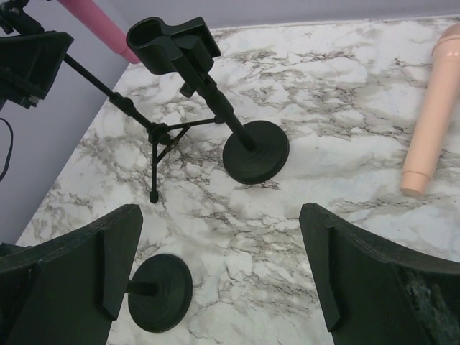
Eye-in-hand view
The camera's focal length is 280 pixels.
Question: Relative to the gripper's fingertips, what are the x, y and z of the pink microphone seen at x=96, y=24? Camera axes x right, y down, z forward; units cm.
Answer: (-18.4, -23.0, 24.4)

